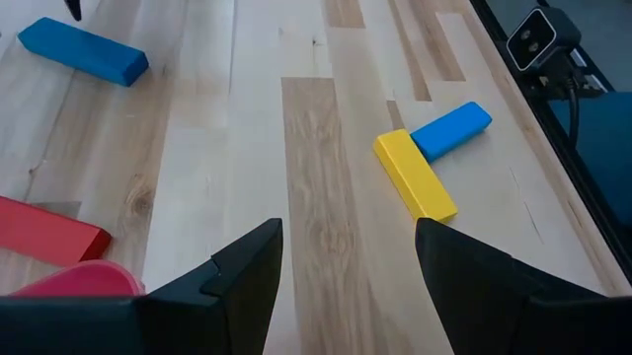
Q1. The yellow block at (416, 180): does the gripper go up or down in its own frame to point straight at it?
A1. For pointing at the yellow block at (416, 180), the required vertical shift in the tool frame is down.

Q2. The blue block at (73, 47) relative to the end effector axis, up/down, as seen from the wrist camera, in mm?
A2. Seen from the wrist camera, the blue block at (73, 47) sits off the gripper axis vertically, at 68 millimeters up.

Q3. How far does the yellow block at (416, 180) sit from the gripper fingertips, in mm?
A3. Distance from the fingertips to the yellow block at (416, 180): 127 millimeters.

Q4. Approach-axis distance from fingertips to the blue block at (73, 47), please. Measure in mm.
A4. The gripper's remaining advance to be level with the blue block at (73, 47) is 167 millimeters.

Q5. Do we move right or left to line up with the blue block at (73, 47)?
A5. From the hand's current position, the blue block at (73, 47) is to the left.

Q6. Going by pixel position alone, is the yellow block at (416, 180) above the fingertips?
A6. Yes.

